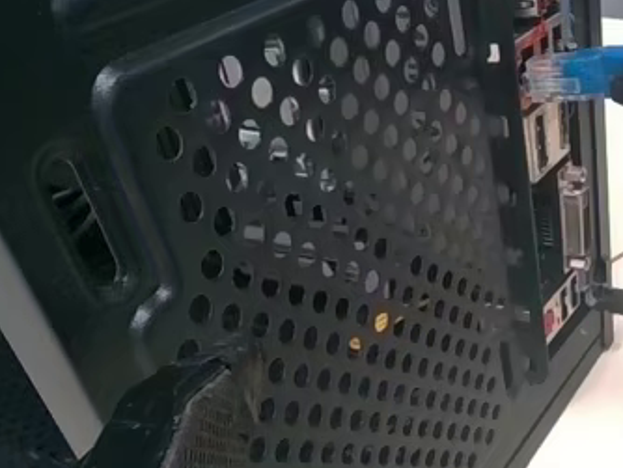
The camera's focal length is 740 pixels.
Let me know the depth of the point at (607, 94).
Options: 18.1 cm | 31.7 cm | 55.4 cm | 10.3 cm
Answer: 18.1 cm
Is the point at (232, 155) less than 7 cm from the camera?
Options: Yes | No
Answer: No
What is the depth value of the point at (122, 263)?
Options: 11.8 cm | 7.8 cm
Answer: 11.8 cm
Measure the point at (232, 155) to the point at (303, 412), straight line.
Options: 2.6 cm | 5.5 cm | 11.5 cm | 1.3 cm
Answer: 5.5 cm
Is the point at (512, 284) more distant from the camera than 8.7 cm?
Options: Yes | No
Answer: Yes
